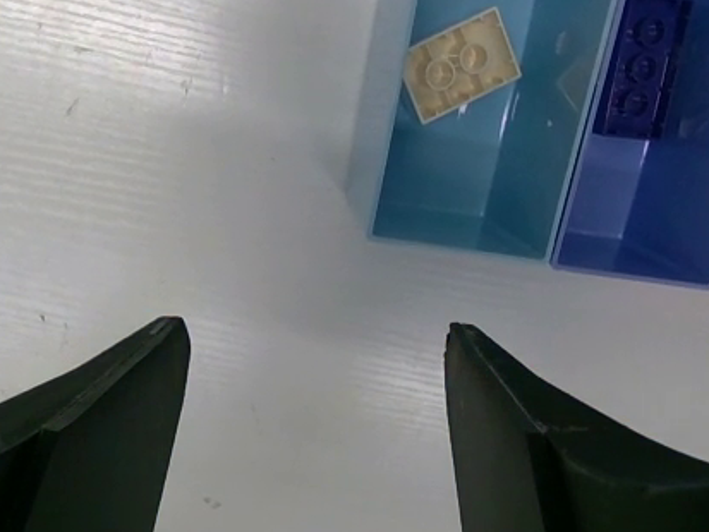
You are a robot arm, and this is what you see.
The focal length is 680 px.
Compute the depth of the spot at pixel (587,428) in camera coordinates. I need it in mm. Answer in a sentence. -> The spot at pixel (587,428) is at a depth of 87 millimeters.
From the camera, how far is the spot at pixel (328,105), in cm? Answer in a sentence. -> The spot at pixel (328,105) has a depth from the camera of 30.4 centimeters.
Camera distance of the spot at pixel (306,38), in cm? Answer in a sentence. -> In this image, the depth of the spot at pixel (306,38) is roughly 29.3 centimeters.
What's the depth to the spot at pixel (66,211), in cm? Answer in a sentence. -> Along the camera's viewing axis, the spot at pixel (66,211) is 29.9 centimeters out.
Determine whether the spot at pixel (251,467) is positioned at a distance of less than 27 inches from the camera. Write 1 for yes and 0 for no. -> 1
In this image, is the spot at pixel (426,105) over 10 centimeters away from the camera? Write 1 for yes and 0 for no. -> 1
